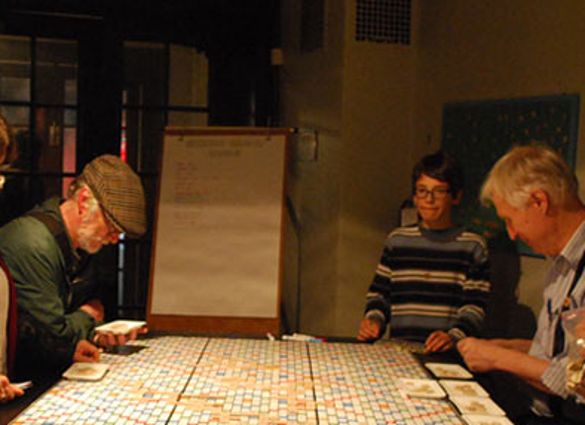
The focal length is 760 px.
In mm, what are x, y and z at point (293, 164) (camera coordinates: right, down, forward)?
(0, -309, 4980)

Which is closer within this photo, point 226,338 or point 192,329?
point 226,338

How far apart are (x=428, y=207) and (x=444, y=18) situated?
135cm

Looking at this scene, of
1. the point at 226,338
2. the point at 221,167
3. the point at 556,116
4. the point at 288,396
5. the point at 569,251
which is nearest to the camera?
the point at 288,396

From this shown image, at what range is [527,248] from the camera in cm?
379

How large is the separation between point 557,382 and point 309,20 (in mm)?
3023

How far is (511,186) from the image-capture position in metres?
2.72

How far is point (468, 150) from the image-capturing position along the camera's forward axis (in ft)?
14.0

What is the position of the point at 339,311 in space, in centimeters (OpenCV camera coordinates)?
(28, 60, 458)

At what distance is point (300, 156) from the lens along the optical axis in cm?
488

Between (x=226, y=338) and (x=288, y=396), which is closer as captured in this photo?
(x=288, y=396)

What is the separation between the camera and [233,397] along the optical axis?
2112 millimetres

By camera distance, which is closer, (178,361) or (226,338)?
(178,361)

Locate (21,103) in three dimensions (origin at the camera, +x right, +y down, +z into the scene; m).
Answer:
(-1.72, -0.69, 4.77)

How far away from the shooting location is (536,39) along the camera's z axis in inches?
151

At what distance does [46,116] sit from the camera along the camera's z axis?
481 centimetres

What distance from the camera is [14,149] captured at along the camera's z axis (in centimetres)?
236

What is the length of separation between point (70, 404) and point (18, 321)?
612 mm

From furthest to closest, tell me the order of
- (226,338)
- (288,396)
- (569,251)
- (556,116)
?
(556,116), (226,338), (569,251), (288,396)

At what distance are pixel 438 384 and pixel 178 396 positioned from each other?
797 mm

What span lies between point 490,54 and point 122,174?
217 cm

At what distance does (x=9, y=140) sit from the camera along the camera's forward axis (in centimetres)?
231

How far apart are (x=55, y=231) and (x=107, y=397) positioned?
0.94 m
